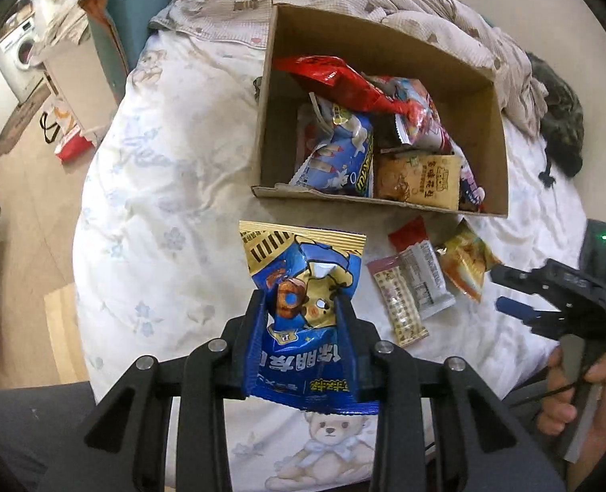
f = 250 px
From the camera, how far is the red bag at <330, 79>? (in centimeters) Depth: 14.9 cm.
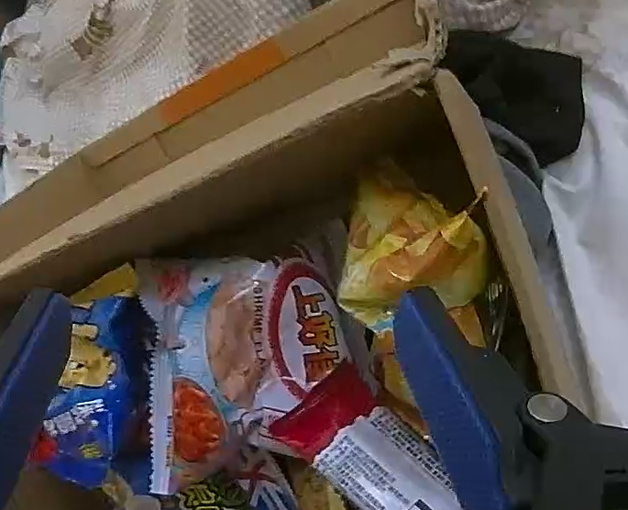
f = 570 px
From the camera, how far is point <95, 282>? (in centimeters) Depth: 26.3 cm.
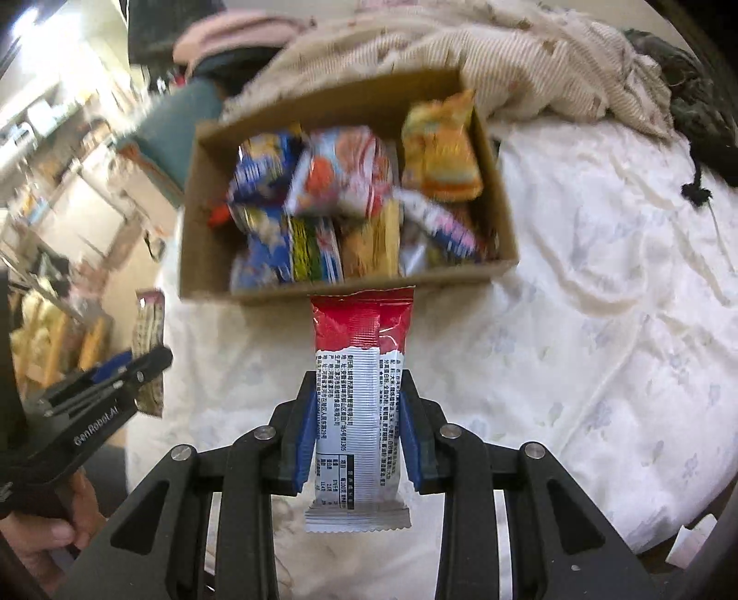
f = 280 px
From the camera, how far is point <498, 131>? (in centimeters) Depth: 33.9 cm.
